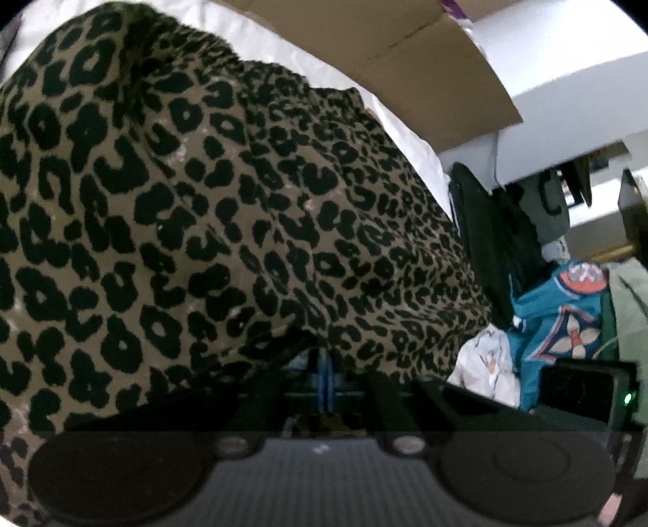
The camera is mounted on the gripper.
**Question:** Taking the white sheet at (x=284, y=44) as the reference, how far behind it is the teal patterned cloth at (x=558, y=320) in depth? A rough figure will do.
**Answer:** 25 cm

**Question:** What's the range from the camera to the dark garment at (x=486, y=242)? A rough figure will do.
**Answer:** 54 cm

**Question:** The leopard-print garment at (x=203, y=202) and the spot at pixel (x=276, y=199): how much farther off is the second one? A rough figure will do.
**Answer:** 5 cm

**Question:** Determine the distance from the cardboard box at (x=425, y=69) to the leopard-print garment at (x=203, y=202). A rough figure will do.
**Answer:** 41 cm

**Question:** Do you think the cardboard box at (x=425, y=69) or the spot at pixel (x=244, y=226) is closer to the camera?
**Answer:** the spot at pixel (x=244, y=226)

